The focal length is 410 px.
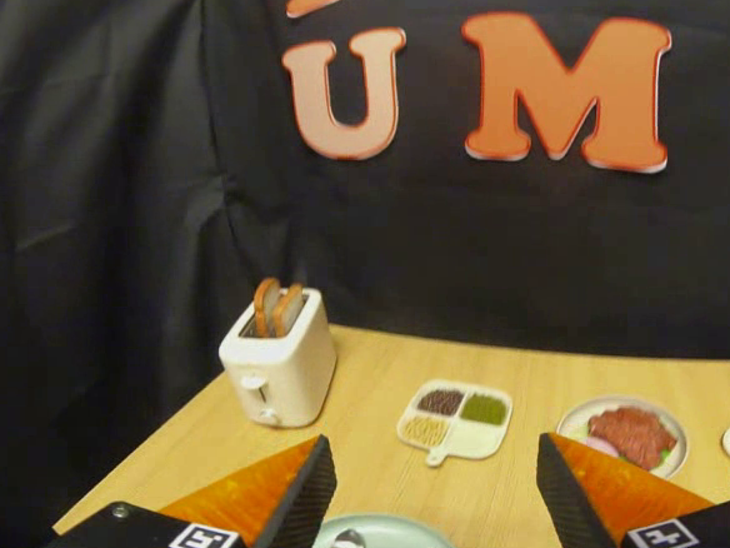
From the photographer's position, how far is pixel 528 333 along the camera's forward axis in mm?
825

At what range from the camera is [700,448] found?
0.41 metres

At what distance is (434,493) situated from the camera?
1.557 ft

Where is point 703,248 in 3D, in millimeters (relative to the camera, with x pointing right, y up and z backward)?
(592, 53, -544)

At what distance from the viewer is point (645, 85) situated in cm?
47.4

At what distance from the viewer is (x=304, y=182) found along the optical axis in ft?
3.06

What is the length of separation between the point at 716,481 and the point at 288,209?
108.4 cm

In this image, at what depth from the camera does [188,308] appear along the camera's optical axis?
1.02 meters

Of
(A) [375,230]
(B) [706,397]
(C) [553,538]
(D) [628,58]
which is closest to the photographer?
(C) [553,538]

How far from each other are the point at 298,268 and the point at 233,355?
1.793 feet

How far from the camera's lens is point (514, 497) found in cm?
43.9

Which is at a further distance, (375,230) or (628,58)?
(375,230)

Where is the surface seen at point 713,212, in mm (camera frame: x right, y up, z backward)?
(586, 125, -506)

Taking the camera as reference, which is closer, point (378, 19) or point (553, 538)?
point (553, 538)

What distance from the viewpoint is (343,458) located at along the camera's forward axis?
1.844 ft

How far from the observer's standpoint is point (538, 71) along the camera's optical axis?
560 millimetres

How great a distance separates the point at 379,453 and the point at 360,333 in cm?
41.2

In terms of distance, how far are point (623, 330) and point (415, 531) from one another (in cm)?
60.8

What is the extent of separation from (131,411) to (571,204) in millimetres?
1208

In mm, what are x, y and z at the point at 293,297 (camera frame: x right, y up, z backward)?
(-121, -44, -678)

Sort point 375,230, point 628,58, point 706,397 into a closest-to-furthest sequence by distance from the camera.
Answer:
point 628,58 < point 706,397 < point 375,230

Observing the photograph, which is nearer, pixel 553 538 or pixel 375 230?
pixel 553 538

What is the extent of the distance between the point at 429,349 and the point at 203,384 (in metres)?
0.69
